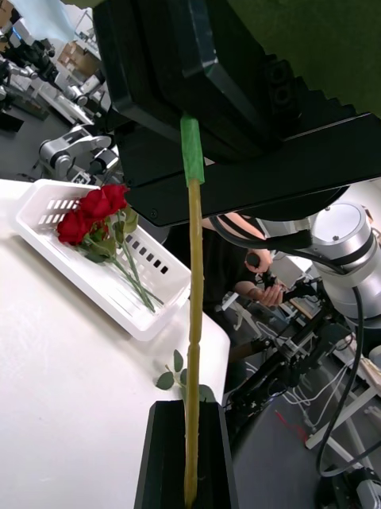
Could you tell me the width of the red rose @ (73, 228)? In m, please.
0.077 metres.
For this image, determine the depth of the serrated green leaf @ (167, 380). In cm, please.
55.2 centimetres.
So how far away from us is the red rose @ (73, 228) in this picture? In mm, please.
673 millimetres.
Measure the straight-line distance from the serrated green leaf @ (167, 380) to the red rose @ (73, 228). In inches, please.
14.6 inches.
